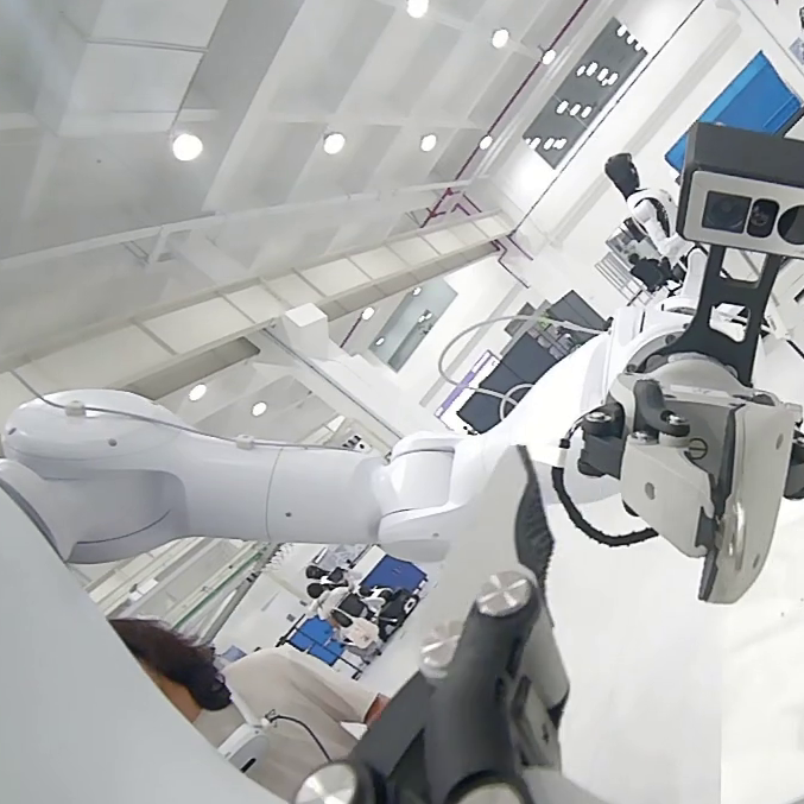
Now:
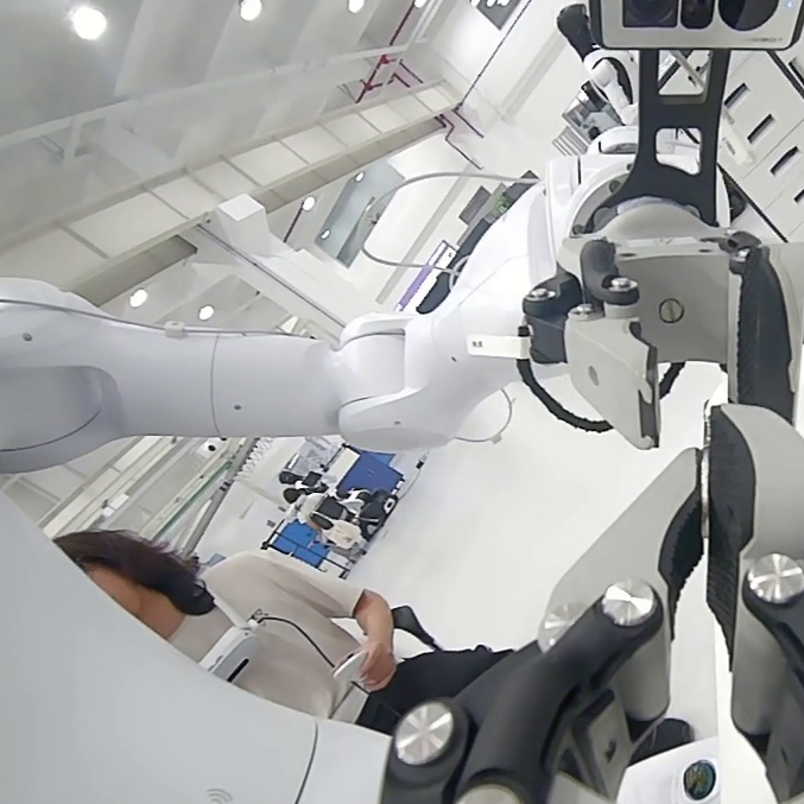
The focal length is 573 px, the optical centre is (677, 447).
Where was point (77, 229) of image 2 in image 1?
[151, 327]
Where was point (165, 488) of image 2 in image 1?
[194, 576]
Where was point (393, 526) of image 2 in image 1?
[412, 627]
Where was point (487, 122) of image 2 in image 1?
[537, 247]
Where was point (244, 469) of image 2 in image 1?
[272, 561]
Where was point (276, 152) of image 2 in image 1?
[343, 268]
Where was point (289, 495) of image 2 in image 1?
[312, 590]
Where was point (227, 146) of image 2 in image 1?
[299, 260]
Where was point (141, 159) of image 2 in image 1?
[219, 268]
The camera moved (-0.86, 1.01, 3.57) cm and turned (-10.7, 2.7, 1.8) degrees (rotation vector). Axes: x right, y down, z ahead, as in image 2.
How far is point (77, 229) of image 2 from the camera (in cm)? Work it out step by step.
Match in image 1: (151, 327)
Lens distortion: too large to triangulate
Estimated depth ≈ 318.7 cm
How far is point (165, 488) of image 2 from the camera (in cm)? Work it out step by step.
Match in image 1: (194, 576)
Lens distortion: too large to triangulate
Estimated depth ≈ 458.7 cm
